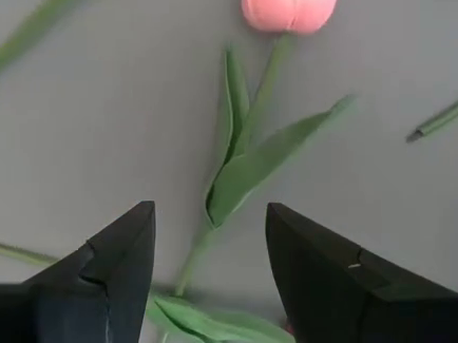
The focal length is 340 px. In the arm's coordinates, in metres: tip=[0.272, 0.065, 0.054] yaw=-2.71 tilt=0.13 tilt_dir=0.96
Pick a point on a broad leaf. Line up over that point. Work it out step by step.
Broad leaf: at (220, 326)
Spot straight below the gripper: (217, 145)
Gap right in the image ≈ 0.007 m
Gap up in the image ≈ -0.108 m
Image right, in the arm's axes = (cos(yaw), sin(yaw)) = (cos(-2.71), sin(-2.71)) = (-0.908, -0.418)
Image up, in the arm's axes = (-sin(yaw), cos(yaw)) = (0.418, -0.908)
Move = gap right · image right + gap up · image up = 0.007 · (-0.908, -0.418) + (-0.108) · (0.418, -0.908) = (-0.051, 0.095) m
Target = tip + move = (0.272, 0.065) + (-0.051, 0.095) = (0.221, 0.160) m
Length of the move = √((-0.051)² + 0.095²) = 0.108 m
Lined up before moving (within 0.02 m)? 0.108 ≥ 0.02, so no
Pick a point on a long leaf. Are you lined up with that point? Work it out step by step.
Long leaf: at (248, 169)
Spot straight below the gripper: (217, 145)
Gap right in the image ≈ 0.015 m
Gap up in the image ≈ -0.011 m
Image right, in the arm's axes = (cos(yaw), sin(yaw)) = (cos(-2.71), sin(-2.71)) = (-0.908, -0.418)
Image up, in the arm's axes = (-sin(yaw), cos(yaw)) = (0.418, -0.908)
Move = gap right · image right + gap up · image up = 0.015 · (-0.908, -0.418) + (-0.011) · (0.418, -0.908) = (-0.018, 0.004) m
Target = tip + move = (0.272, 0.065) + (-0.018, 0.004) = (0.254, 0.069) m
Length of the move = √((-0.018)² + 0.004²) = 0.018 m
Lined up (within 0.02 m)? 0.018 < 0.02, so yes
